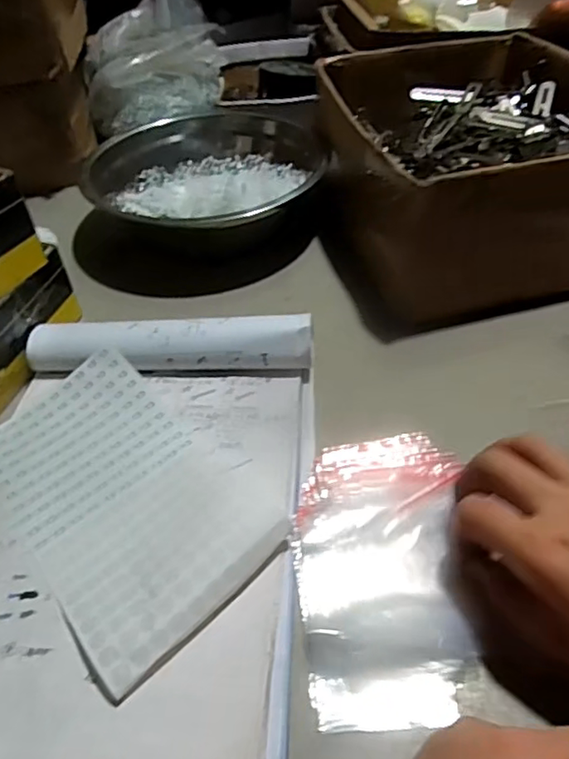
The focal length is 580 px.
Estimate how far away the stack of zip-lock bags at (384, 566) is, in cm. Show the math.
Edge pixels: (373, 440), (399, 730)
Physical size ≈ 16.7 cm
Size in pixels = sqrt((399 - 373)^2 + (730 - 440)^2) = 291 px
Distance from the camera = focal length * physical size / size in pixels = 580 * 16.7 / 291 = 33.3 cm
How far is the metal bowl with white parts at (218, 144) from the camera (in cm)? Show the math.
Edge pixels: (80, 177), (323, 177)
Physical size ≈ 25.7 cm
Size in pixels = 323 - 80 = 243 px
Distance from the camera = focal length * physical size / size in pixels = 580 * 25.7 / 243 = 61.3 cm
